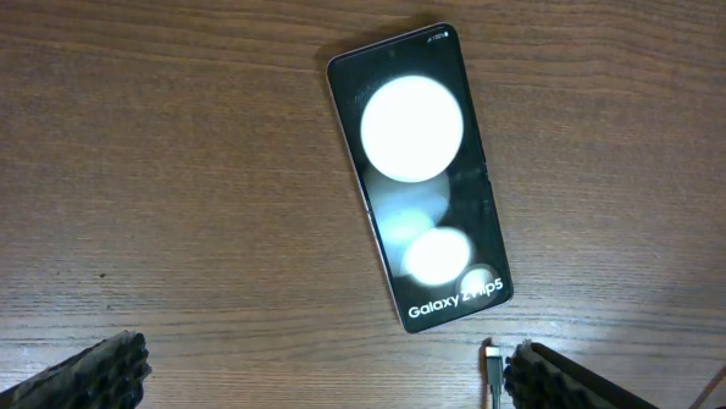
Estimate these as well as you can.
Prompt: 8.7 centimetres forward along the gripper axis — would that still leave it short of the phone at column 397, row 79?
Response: yes

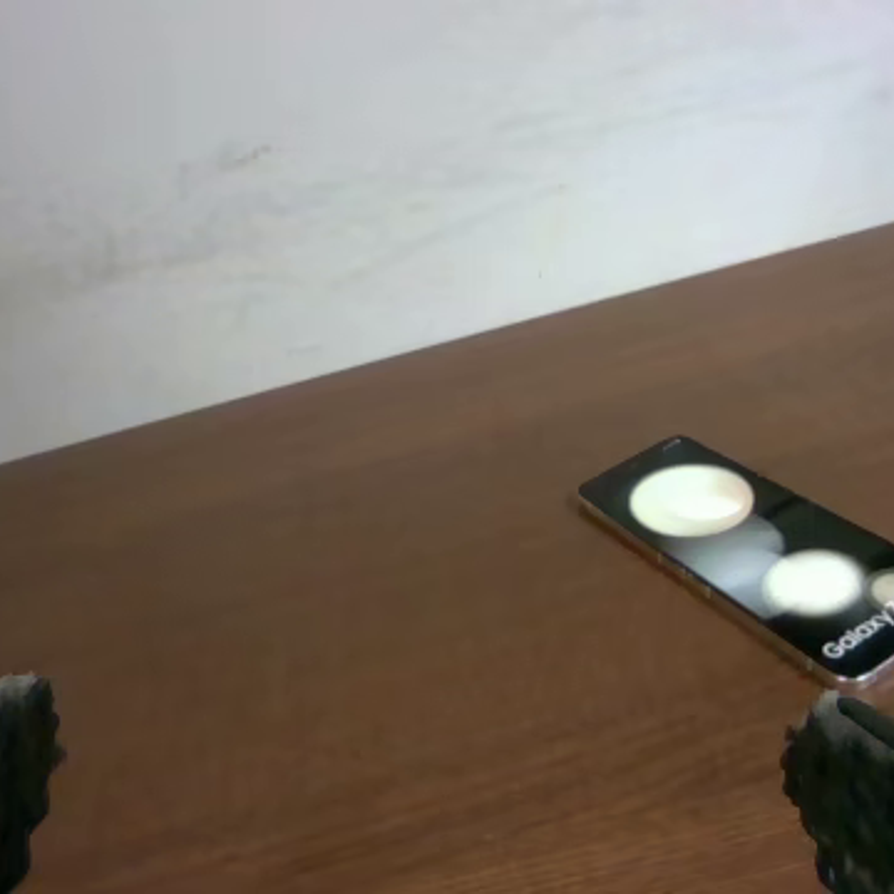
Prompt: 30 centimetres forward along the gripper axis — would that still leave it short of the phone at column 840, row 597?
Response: no

